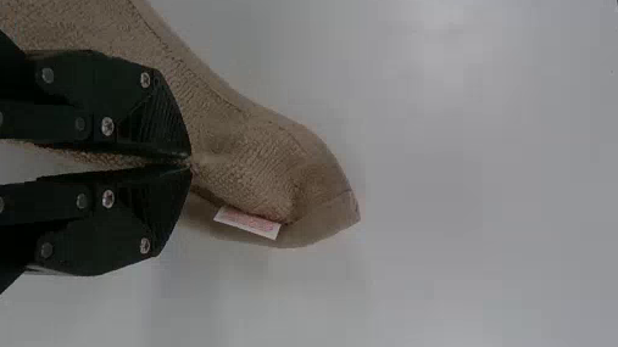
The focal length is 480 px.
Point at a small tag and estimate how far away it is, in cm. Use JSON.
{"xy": [246, 222], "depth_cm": 22.7}
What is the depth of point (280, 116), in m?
0.25
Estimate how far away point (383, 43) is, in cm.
28.6
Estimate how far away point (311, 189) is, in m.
0.24
